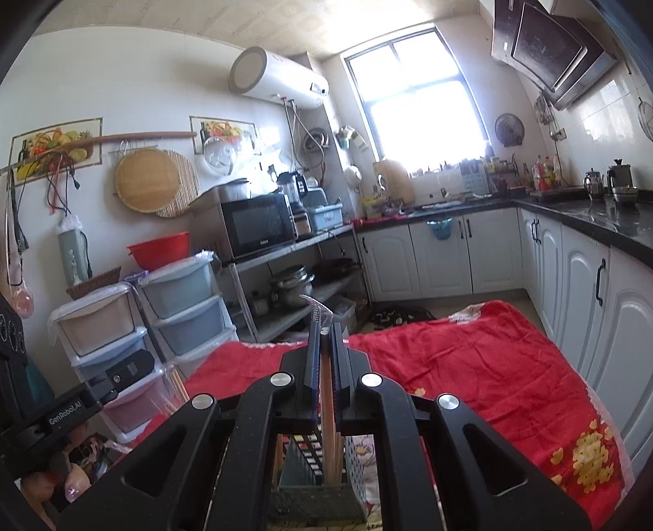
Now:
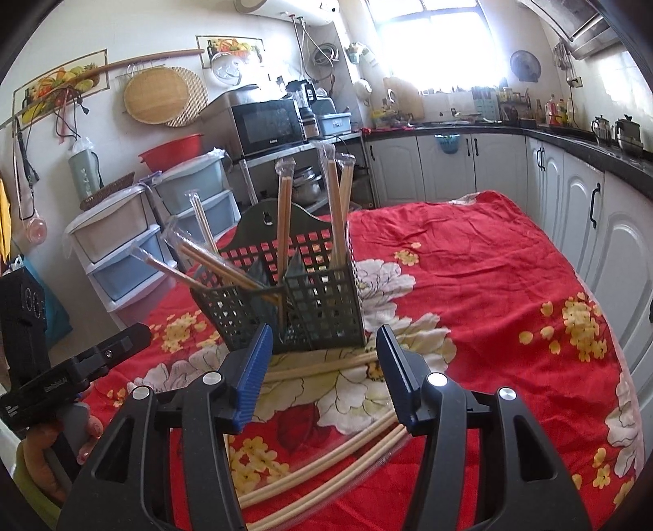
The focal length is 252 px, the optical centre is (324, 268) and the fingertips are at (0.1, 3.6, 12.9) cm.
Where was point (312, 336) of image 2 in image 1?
[309, 515]
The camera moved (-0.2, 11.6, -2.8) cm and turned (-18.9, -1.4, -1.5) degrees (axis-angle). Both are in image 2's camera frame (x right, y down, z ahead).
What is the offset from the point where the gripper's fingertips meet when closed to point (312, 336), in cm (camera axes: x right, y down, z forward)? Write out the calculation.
Match in image 1: (309, 515)
Lens distortion: too large to triangulate
Depth by eye ≈ 26.3 cm
Right of the camera ≈ -1.3 cm
Down from the camera ≈ 7.3 cm
Offset = (right, down, depth) − fingertips = (-1.3, 7.3, 26.3) − (0.1, 3.6, 12.9) = (-1.4, 3.7, 13.4) cm
Between the fingers? no
